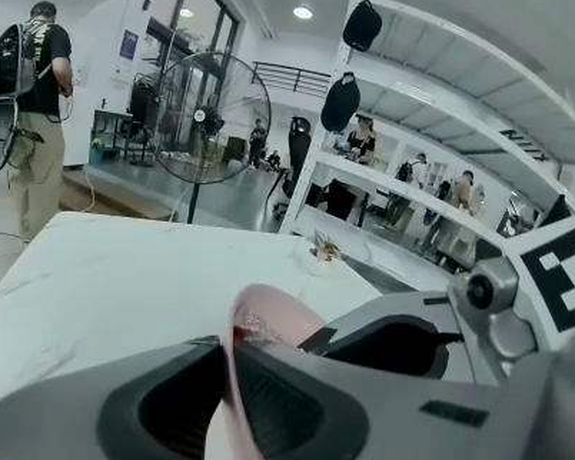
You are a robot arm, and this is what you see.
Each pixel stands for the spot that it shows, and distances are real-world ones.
The direct distance between the spot at (321, 282) and the spot at (282, 110) works out to 7.2 m.
The distance from the camera to the spot at (398, 252) minus the distance to the spot at (342, 107) comes out to 0.5 m.
Seen from the camera, the spot at (282, 110) lies at a depth of 6.5 m.
The range from the camera to the spot at (70, 169) is 1.8 m.
